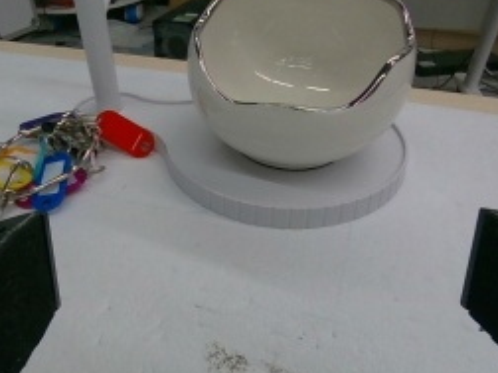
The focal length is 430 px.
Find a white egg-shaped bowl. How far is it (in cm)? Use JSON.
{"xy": [301, 56], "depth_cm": 30.3}
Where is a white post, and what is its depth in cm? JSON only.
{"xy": [101, 79], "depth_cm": 32.8}
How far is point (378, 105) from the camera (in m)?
0.226
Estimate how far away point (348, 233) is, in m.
0.247
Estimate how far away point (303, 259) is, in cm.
23.3
